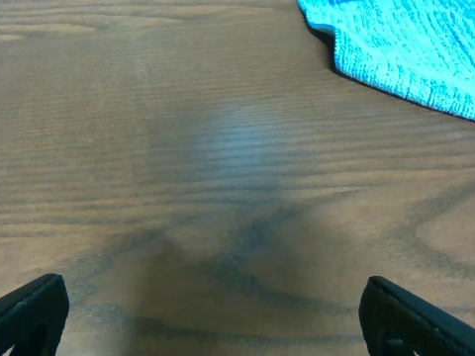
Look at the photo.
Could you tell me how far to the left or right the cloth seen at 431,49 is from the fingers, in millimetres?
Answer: Right 184 millimetres.
